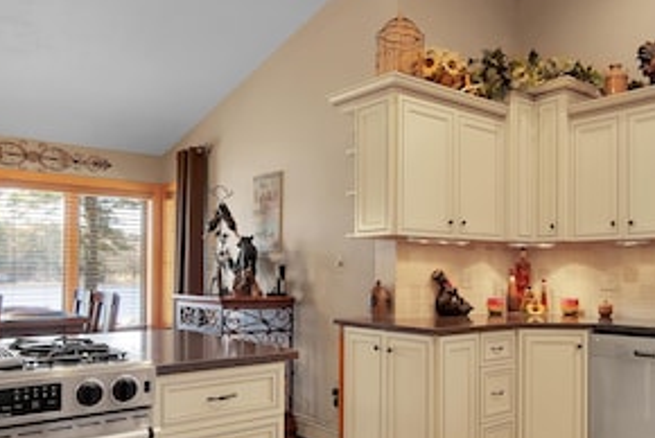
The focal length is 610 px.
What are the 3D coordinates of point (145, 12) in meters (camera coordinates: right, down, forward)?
(-1.26, -1.42, 4.60)

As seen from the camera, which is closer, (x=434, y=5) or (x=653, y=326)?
(x=653, y=326)

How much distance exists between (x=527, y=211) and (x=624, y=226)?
24.2 inches

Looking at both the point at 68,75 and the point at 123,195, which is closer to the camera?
the point at 68,75

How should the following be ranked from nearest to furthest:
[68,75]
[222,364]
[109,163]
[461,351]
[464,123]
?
[222,364] → [461,351] → [464,123] → [68,75] → [109,163]

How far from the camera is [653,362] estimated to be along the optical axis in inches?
116

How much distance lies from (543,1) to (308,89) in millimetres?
1825

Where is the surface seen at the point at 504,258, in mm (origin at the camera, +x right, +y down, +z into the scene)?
(1271, 294, 4241)

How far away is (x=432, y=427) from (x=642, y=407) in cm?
111

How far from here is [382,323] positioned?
10.7 ft

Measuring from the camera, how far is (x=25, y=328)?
4.21m

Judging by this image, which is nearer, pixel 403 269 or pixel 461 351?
pixel 461 351

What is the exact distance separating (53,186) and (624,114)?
5.19 metres

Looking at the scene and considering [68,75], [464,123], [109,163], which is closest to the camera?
[464,123]

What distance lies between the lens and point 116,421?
1.68m

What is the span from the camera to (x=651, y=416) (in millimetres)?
2923

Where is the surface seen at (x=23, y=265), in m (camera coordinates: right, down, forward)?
(-2.93, 0.49, 6.07)

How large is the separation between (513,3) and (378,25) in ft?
4.17

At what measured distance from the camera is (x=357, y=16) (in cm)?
436

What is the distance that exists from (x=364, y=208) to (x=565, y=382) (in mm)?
1517

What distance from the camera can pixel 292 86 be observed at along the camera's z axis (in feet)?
16.3

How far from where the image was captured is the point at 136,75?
5.38m

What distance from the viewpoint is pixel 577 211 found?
373cm
